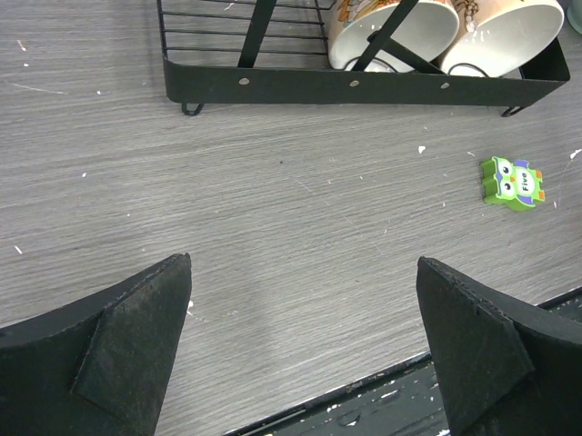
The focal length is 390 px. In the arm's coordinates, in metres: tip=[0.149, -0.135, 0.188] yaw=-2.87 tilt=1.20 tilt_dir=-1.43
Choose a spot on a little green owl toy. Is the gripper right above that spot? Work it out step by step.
Little green owl toy: pixel (511, 179)
Going straight down, the gripper lands at: (229, 307)
Offset right in the image ≈ 0.288 m
Offset up in the image ≈ 0.142 m
Image right, in the arm's axes = (cos(yaw), sin(yaw)) = (cos(-2.87), sin(-2.87)) = (-0.963, -0.268)
Image up, in the arm's axes = (-sin(yaw), cos(yaw)) = (0.268, -0.963)
Move = offset right * image right + offset up * image up = 0.288 * (-0.963, -0.268) + 0.142 * (0.268, -0.963) = (-0.239, -0.214) m
Goal = tip + move = (0.149, -0.135) + (-0.239, -0.214) = (-0.090, -0.349) m
Distance to move = sqrt((-0.239)^2 + (-0.214)^2) = 0.321 m
Lined up (within 0.02 m)? 0.321 >= 0.02, so no
